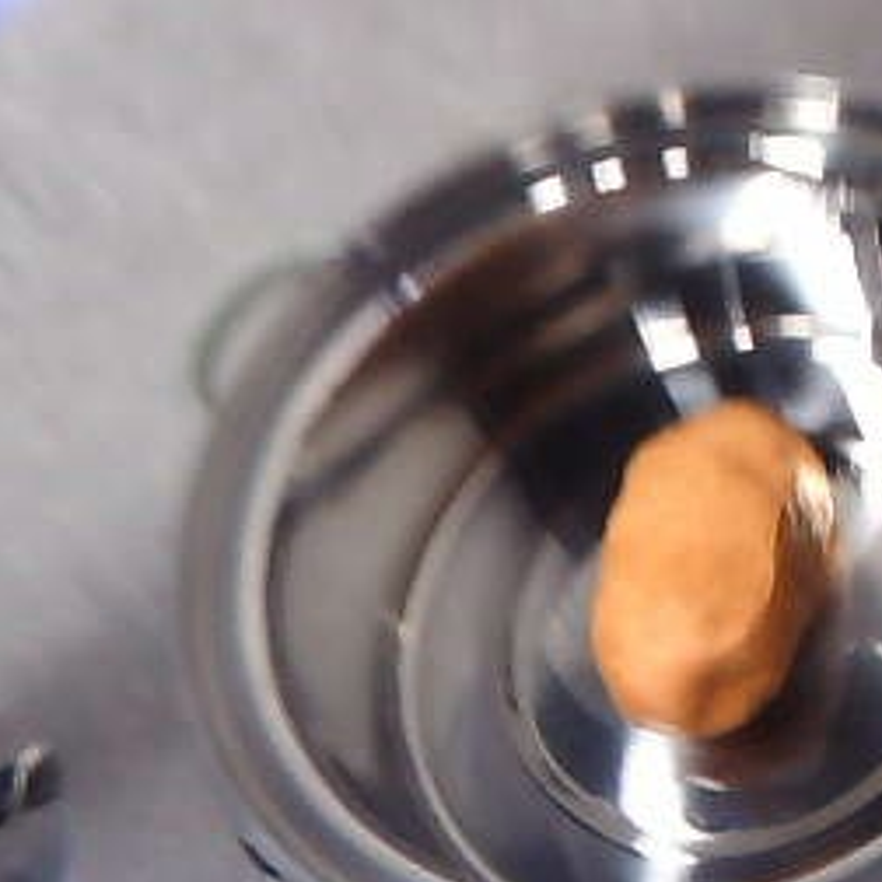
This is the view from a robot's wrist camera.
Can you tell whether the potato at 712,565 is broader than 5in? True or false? False.
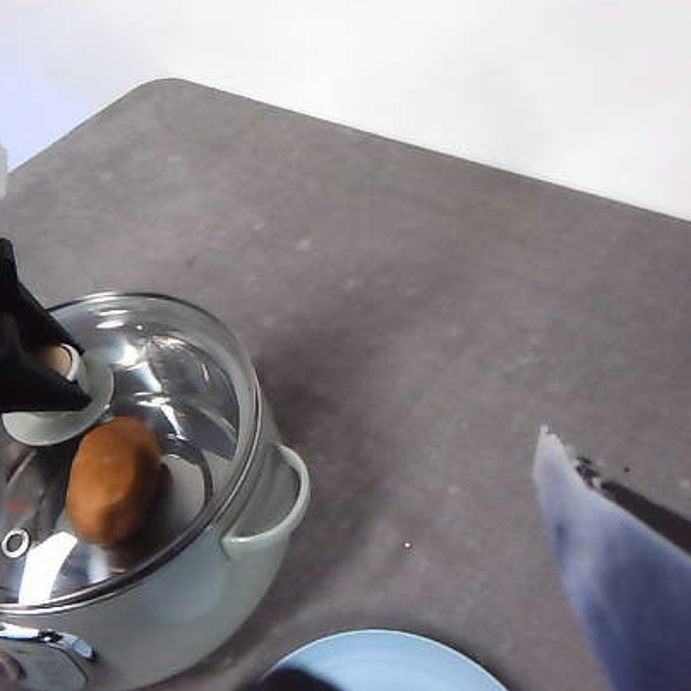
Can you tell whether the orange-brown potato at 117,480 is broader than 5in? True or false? False.
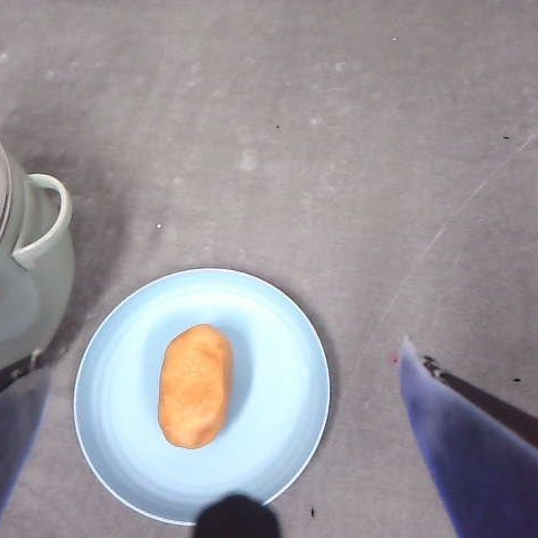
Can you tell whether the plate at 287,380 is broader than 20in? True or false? False.
